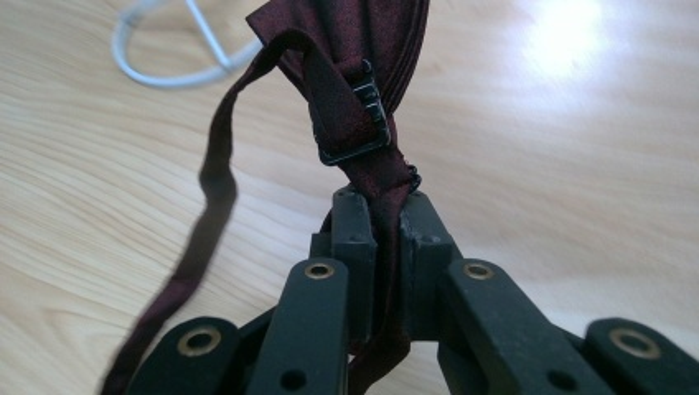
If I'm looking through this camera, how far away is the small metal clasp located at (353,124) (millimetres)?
Depth: 93 mm.

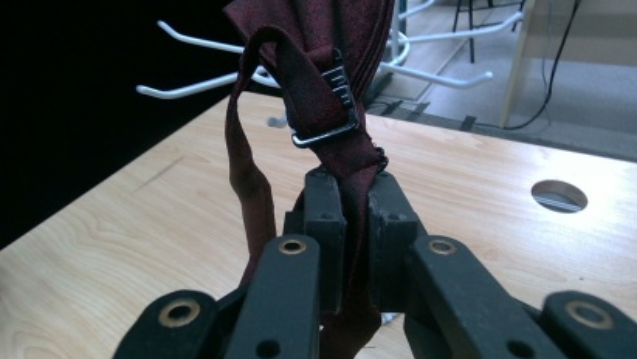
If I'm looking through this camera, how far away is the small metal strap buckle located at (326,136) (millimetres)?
Depth: 95 mm.

